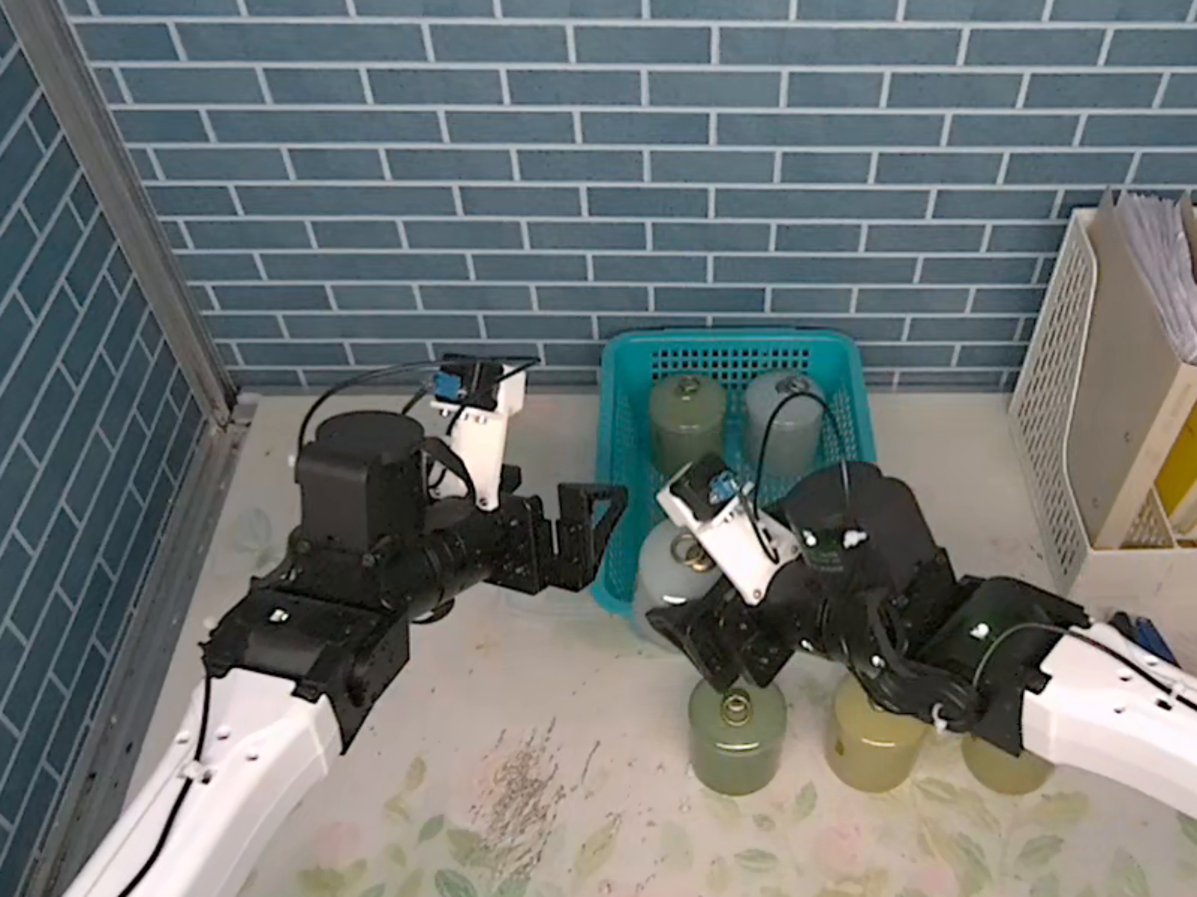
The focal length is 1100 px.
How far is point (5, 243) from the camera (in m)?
0.90
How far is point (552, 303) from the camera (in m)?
1.19
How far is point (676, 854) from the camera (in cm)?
90.5
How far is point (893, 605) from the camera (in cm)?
58.5
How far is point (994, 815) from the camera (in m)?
0.93
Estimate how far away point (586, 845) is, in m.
0.91
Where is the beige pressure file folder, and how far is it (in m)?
(1139, 384), 0.844 m
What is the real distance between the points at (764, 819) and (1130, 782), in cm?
43.5
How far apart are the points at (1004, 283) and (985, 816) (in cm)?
55.6
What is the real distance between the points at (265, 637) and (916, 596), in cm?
33.7
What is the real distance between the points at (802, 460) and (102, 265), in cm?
70.8
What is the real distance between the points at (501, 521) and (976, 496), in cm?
60.1
